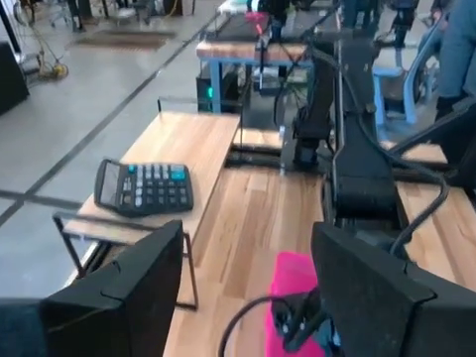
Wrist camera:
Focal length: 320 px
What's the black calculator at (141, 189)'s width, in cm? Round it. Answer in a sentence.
The estimated width of the black calculator at (141, 189) is 15 cm.
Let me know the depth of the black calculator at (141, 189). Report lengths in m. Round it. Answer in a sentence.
The camera is separated from the black calculator at (141, 189) by 0.51 m.
